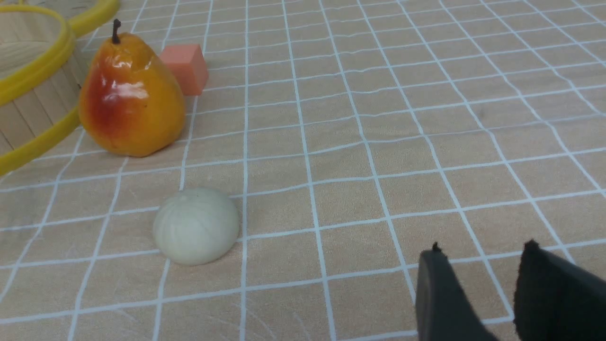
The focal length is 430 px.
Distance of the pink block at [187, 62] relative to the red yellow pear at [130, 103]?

About 9.8 cm.

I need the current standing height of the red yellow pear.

About 8.5 cm.

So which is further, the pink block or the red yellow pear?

The pink block.

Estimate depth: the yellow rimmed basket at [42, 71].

About 35.4 cm.

